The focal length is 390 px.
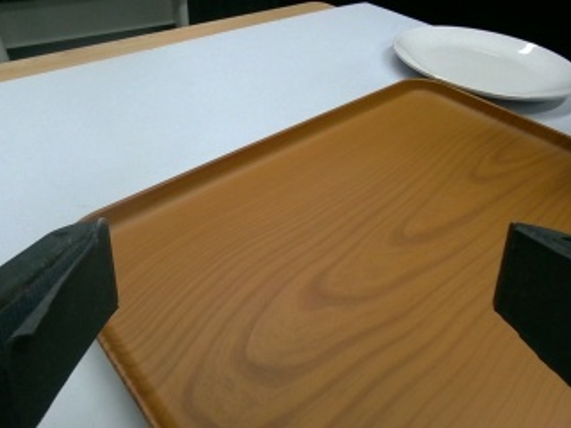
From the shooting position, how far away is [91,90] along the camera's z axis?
13.86 inches

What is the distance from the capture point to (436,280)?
8.77 inches

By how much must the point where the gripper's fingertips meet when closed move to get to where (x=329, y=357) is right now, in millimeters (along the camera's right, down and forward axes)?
(17, 60, 69)

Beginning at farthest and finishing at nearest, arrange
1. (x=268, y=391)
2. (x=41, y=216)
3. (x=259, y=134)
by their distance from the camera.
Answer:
(x=259, y=134) → (x=41, y=216) → (x=268, y=391)

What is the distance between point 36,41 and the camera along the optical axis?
131.7 centimetres

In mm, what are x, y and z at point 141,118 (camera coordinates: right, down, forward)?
(-122, -81, 323)

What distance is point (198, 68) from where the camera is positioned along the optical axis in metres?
0.405

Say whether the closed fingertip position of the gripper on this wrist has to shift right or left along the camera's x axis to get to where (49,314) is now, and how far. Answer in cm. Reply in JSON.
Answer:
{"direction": "left", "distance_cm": 4.5}

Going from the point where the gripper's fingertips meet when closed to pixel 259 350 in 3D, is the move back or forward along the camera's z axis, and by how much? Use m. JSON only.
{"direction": "forward", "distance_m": 0.067}

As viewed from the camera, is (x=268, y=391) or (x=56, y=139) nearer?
(x=268, y=391)

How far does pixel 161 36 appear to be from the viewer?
0.511 m

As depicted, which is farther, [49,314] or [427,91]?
[427,91]

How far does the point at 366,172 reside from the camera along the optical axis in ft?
0.962

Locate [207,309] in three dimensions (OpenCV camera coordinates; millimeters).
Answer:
(-40, 48, 194)

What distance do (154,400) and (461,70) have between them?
45.0 cm

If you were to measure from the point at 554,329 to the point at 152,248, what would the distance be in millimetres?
193

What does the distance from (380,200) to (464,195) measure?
0.064 meters

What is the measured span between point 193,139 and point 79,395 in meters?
0.201

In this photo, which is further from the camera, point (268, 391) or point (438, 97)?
point (438, 97)

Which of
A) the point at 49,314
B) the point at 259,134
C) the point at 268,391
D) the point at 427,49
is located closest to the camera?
the point at 49,314

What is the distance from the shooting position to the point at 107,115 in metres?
0.322

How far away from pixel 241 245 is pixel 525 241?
0.169 metres

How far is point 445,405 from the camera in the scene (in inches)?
6.77

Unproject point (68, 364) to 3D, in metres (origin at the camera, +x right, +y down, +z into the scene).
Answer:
(-0.041, 0.028, 0.070)

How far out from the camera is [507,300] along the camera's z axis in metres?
0.081

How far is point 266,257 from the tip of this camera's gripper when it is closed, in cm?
11.2

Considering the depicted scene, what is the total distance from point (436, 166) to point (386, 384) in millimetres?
187
